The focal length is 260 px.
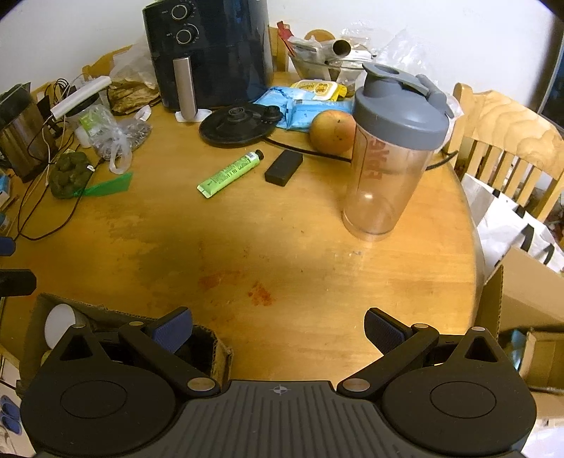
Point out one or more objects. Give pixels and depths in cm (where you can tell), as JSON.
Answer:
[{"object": "cardboard box", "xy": [219, 356]}, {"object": "grey lid", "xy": [400, 122], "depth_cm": 17.1}, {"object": "wooden chair", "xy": [508, 140]}, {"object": "small black block", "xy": [283, 167], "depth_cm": 36.4}, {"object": "green tube", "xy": [229, 173], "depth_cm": 36.0}]

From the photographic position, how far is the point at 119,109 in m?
0.535

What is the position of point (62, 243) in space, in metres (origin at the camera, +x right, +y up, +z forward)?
(-0.366, 0.000, 0.321)

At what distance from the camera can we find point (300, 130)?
0.434m

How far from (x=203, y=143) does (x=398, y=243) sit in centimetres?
36.0

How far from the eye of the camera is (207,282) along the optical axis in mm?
286

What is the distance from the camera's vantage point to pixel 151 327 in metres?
0.084

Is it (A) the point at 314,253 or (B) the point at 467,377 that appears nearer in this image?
(B) the point at 467,377

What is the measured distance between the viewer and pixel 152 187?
37.6 cm

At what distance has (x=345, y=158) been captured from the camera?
377 mm

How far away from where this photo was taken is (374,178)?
233mm

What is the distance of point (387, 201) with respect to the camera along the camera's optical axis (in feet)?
0.814

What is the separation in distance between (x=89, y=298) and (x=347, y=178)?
39.5 cm

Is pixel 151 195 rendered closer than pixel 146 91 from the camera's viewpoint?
Yes

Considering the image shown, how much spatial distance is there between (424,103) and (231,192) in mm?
273

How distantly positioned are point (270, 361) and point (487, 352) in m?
0.205

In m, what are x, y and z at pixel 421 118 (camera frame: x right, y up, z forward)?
(0.105, 0.096, 0.165)
